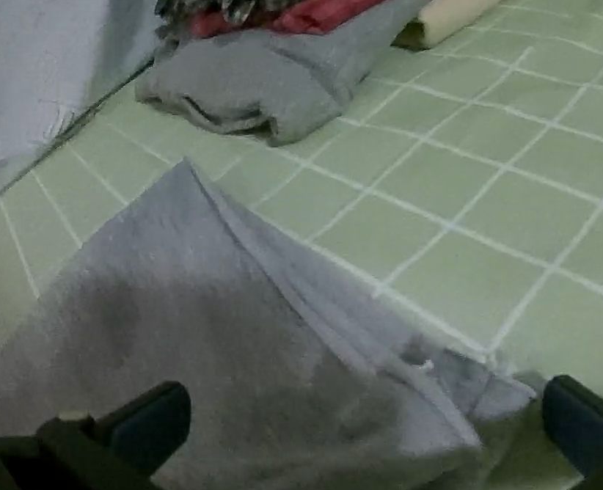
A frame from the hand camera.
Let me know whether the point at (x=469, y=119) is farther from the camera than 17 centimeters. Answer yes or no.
Yes.
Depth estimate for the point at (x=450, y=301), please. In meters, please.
Approximately 0.180 meters.
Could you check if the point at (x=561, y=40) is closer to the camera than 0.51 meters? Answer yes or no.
Yes.
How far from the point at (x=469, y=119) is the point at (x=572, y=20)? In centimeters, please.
Approximately 11.9 centimeters.
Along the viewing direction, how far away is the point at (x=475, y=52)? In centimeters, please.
Approximately 29.0 centimeters.
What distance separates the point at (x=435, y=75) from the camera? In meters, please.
Approximately 0.288 meters.
